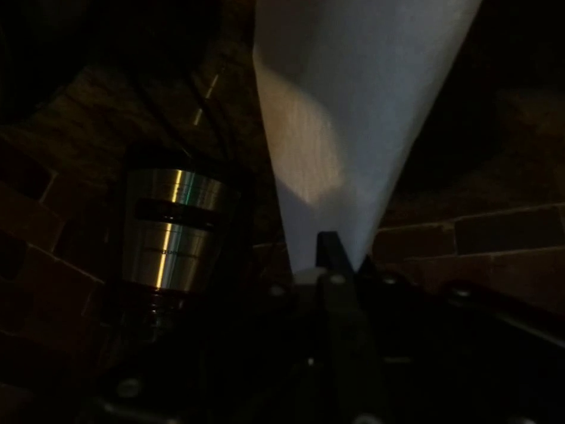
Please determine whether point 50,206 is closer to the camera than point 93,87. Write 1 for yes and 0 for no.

0

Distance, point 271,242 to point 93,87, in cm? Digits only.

31.5

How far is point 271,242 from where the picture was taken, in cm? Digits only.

60.7

